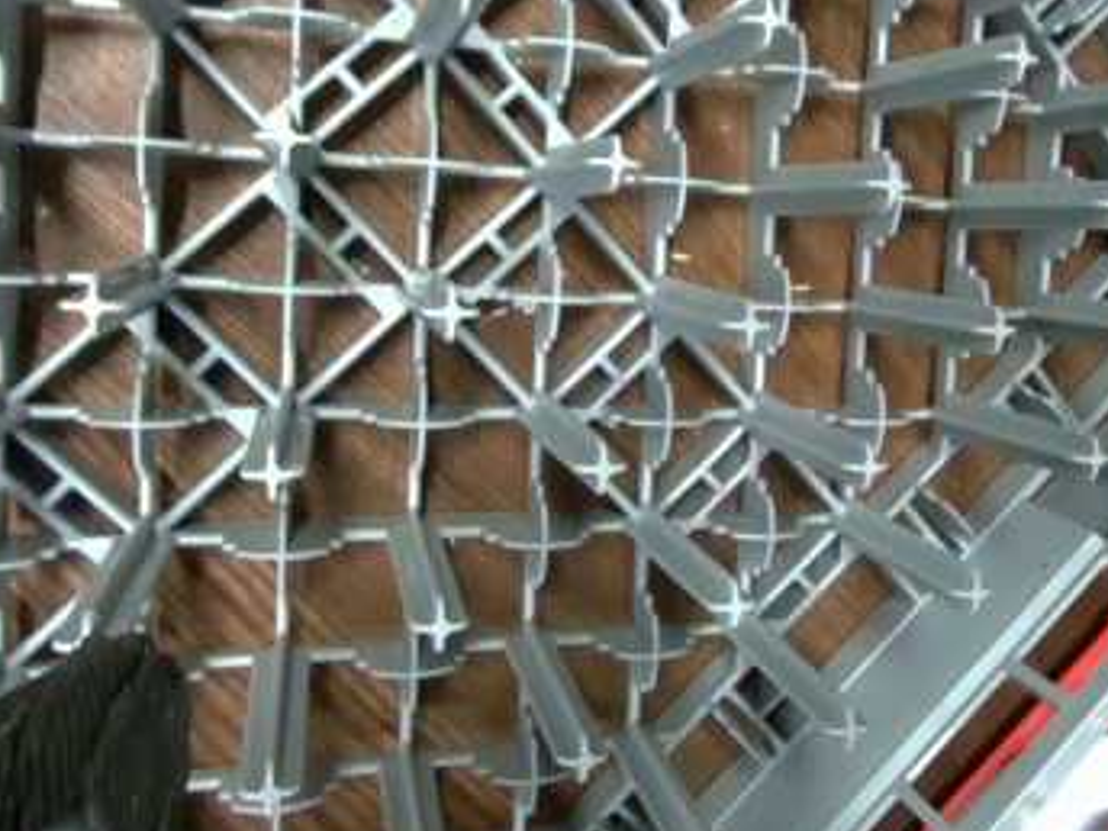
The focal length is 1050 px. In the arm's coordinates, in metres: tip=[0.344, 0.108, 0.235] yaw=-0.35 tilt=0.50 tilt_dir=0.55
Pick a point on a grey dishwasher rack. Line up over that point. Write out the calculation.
Grey dishwasher rack: at (465, 223)
Going straight down, the gripper lands at: (433, 375)
Offset right in the image ≈ 0.010 m
Offset up in the image ≈ 0.046 m
Image right, in the arm's axes = (cos(yaw), sin(yaw)) = (cos(-0.35), sin(-0.35)) = (0.939, -0.343)
Image up, in the arm's axes = (-sin(yaw), cos(yaw)) = (0.343, 0.939)
Move = offset right * image right + offset up * image up = 0.010 * (0.939, -0.343) + 0.046 * (0.343, 0.939) = (0.025, 0.040) m
Target = tip + move = (0.344, 0.108) + (0.025, 0.040) = (0.369, 0.148) m
Distance to move = sqrt(0.025^2 + 0.040^2) = 0.047 m
Lined up before moving (within 0.02 m)? 0.047 >= 0.02, so no
